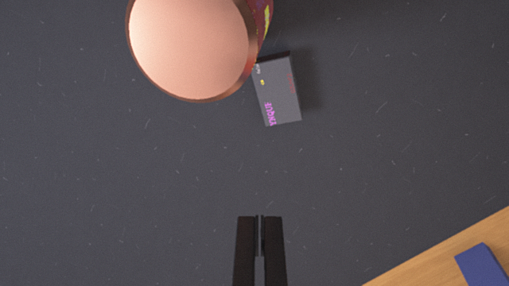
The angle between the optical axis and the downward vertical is 33 deg.
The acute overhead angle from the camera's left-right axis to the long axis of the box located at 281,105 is 75 deg.
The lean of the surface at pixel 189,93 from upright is 90 deg.
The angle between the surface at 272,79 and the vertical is 90 deg.
